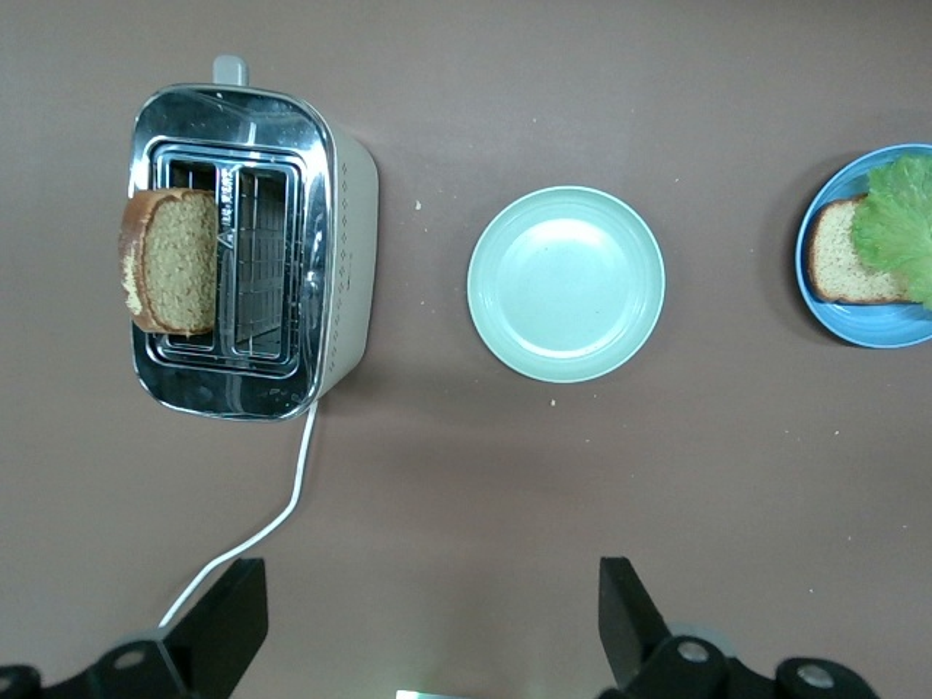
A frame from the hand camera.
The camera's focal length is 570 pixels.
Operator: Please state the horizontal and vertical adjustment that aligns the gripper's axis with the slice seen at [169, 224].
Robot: Shift 20.0 centimetres left and 13.3 centimetres up.
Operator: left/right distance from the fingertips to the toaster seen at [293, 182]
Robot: Around 11.8 centimetres left.
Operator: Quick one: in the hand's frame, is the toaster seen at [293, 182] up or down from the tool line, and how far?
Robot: Move 16.5 centimetres up.
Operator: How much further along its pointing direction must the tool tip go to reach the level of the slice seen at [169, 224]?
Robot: 23.8 centimetres from the fingertips.
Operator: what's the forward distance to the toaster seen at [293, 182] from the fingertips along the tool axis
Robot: Looks like 25.7 centimetres.
